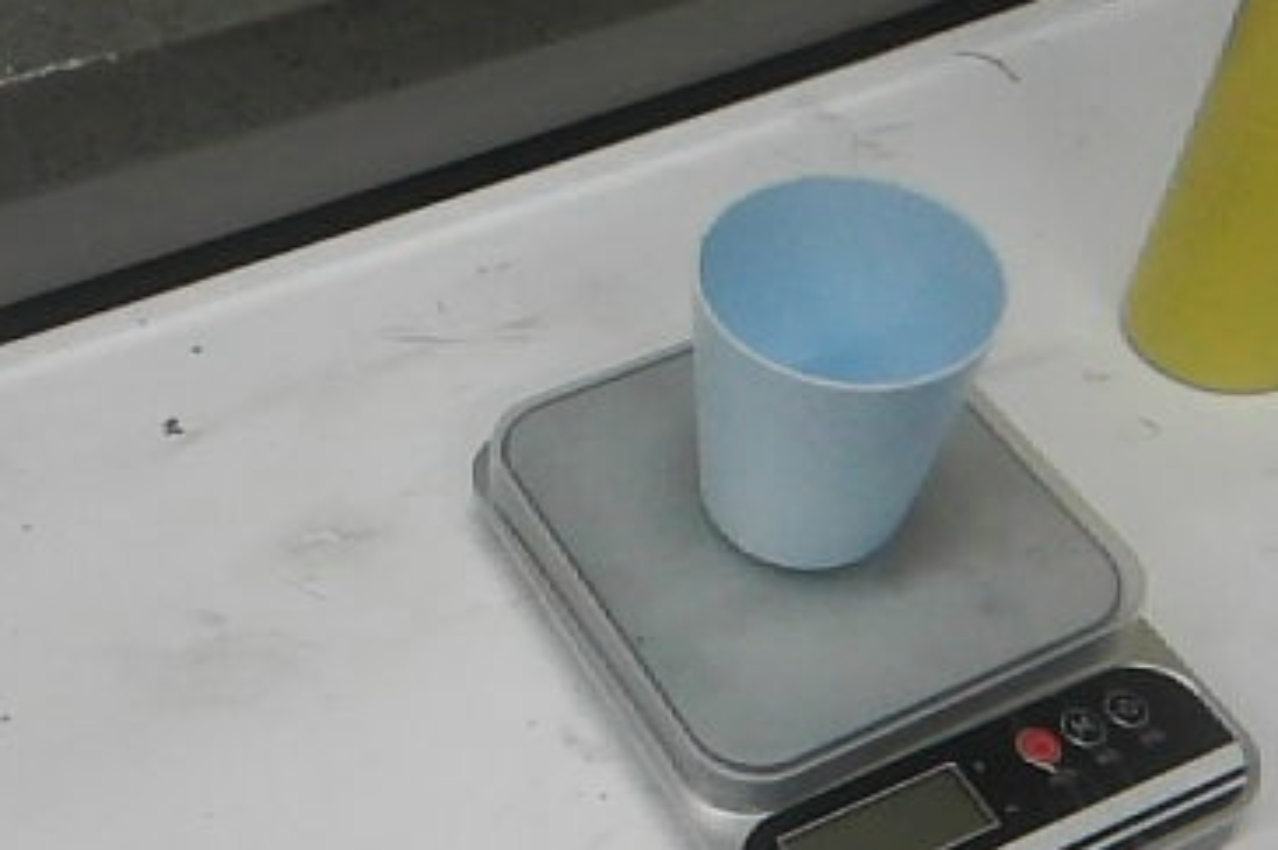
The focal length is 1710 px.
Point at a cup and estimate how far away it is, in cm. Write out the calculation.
Position in the image: (852, 292)
Edges: (849, 180), (849, 561)
Size in the image = 561 - 180 = 381 px
True size ≈ 9.7 cm
Depth = focal length · true size / size in the image = 1710 · 9.7 / 381 = 43.5 cm
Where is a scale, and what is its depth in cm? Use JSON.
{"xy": [936, 736], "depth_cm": 44.9}
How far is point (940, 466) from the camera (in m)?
0.49
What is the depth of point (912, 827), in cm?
43.4
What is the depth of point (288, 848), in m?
0.45
